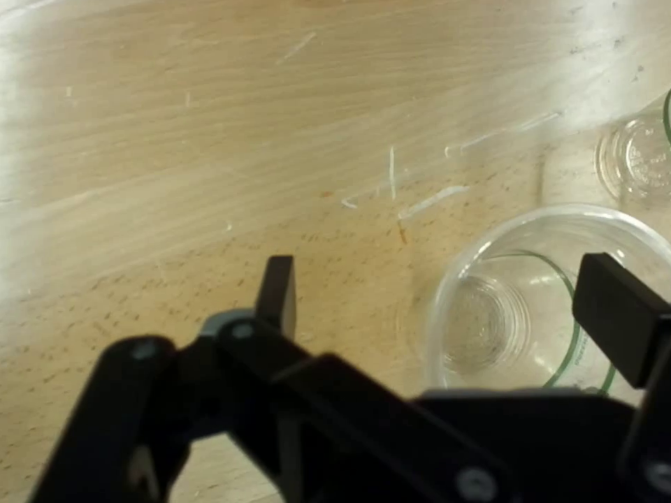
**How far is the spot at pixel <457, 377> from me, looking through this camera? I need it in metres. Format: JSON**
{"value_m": 0.253}

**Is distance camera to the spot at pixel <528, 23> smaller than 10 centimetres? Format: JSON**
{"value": false}

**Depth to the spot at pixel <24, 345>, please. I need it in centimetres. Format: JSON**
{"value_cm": 24.7}

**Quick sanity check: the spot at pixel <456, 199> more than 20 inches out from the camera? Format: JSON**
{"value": false}

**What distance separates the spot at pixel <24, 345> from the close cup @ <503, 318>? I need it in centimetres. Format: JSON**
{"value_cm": 23.1}

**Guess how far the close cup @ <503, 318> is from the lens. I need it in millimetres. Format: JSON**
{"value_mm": 255}

